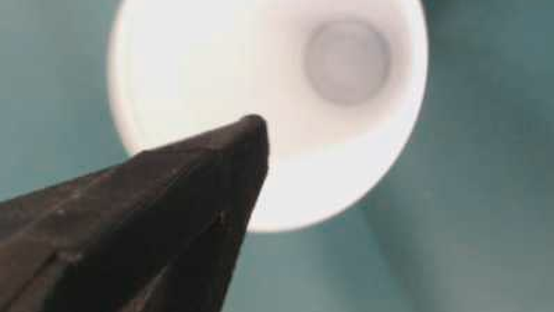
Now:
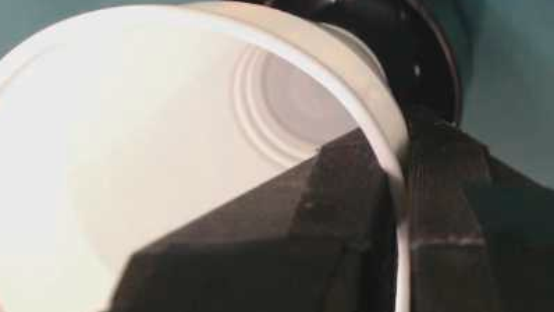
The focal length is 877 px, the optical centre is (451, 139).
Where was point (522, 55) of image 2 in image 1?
out of view
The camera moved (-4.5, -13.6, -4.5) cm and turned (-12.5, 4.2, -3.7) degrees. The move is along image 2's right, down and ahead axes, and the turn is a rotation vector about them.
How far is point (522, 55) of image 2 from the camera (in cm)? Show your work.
In image 1: out of view, so can't triangulate
Depth ≈ 28.5 cm
